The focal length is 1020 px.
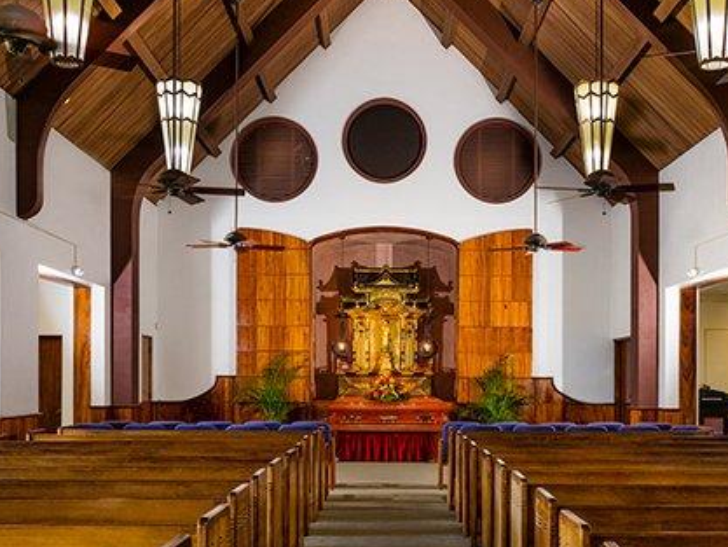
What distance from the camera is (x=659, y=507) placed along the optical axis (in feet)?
11.2

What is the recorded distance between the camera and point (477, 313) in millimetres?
14321

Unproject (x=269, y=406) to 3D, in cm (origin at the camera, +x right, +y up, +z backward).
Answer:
(-125, -176, -1348)

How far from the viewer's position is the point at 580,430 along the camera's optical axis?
9617 millimetres

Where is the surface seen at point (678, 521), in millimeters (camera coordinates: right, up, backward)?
(1053, -830, -3378)

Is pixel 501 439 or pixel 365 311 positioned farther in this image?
pixel 365 311

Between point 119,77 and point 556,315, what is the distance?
269 inches

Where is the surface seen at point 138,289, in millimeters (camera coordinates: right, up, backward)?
(-2834, -199, -12893)

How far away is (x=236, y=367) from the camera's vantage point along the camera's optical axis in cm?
1428

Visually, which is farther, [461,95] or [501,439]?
[461,95]

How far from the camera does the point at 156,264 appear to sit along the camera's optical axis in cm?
1430

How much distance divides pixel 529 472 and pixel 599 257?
9693 mm

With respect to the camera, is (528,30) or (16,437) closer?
(16,437)

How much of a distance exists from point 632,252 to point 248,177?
536 centimetres

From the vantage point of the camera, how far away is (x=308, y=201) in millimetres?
14327

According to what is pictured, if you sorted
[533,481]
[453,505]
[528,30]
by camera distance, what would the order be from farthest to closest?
[528,30]
[453,505]
[533,481]

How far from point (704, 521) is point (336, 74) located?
459 inches

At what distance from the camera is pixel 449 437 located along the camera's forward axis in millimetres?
9523

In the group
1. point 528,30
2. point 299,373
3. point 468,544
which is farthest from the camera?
point 299,373

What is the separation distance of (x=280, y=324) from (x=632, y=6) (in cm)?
707

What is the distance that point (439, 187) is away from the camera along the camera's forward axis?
563 inches

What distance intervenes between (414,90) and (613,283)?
3888 mm

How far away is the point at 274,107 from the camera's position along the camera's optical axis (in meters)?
14.5
